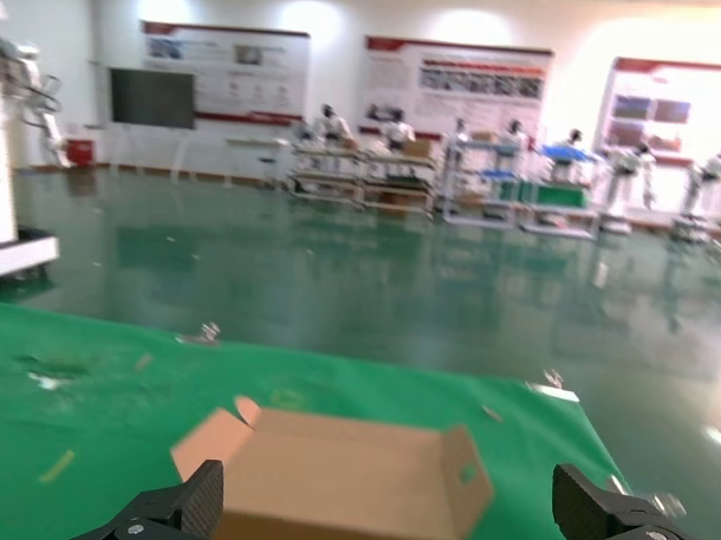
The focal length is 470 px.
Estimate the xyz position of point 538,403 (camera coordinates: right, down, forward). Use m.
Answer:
(0.263, 0.198, 0.679)

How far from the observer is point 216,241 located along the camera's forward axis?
13.391 feet

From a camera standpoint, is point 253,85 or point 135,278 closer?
point 135,278

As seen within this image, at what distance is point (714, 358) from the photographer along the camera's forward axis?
272.6 cm

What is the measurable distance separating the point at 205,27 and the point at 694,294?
20.650 ft

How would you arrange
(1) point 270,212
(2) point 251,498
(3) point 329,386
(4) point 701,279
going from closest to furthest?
(2) point 251,498 → (3) point 329,386 → (4) point 701,279 → (1) point 270,212

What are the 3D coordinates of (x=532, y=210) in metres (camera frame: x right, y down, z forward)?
(2.149, -0.738, 5.785)

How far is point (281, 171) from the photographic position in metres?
6.369

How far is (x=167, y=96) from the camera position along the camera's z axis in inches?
242.54

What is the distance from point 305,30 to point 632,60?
404.4cm

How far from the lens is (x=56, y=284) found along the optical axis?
112.18 inches

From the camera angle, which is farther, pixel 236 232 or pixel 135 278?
pixel 236 232

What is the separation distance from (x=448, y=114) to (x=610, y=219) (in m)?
2.455

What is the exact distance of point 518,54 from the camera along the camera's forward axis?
5.793 m

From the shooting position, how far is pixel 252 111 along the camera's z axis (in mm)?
6234

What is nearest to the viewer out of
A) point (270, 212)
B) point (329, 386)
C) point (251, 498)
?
point (251, 498)

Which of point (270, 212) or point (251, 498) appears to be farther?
point (270, 212)

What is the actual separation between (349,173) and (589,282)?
10.667 ft

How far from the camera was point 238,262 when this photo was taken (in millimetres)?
3628

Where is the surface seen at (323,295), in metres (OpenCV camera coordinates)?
(-0.254, 0.178, 3.171)

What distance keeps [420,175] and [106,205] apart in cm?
362.7

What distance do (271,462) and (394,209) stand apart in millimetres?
5622

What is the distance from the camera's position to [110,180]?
243.64 inches
